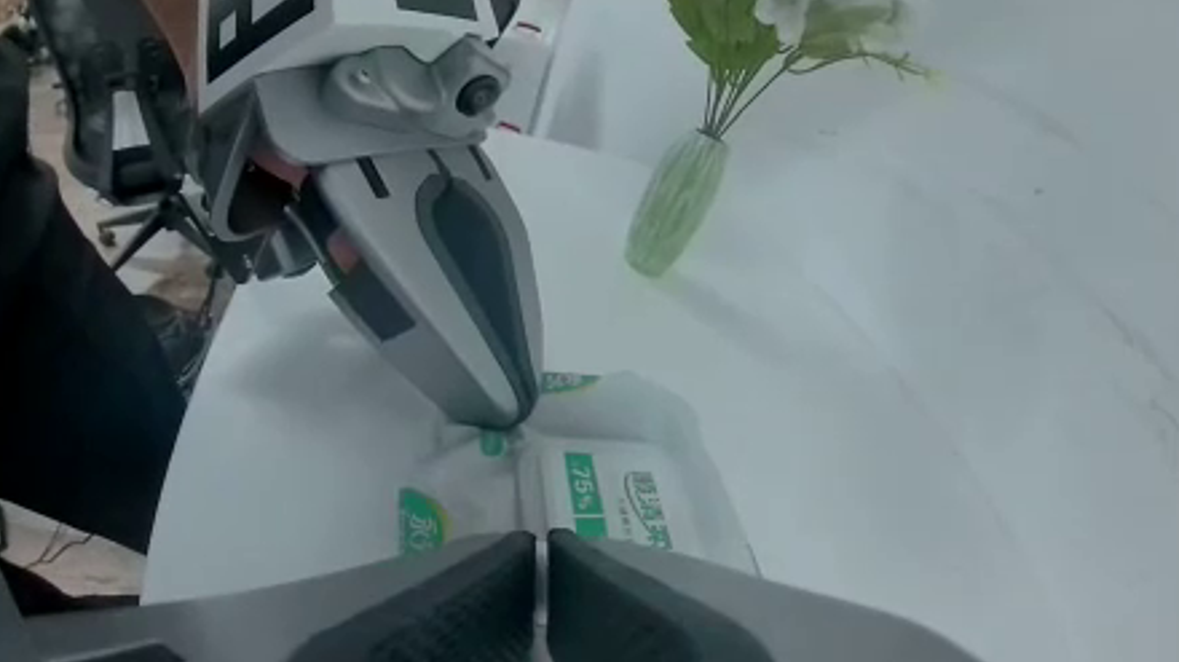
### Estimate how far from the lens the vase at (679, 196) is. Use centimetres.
32.3 centimetres.

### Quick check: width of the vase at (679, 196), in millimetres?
56 millimetres.

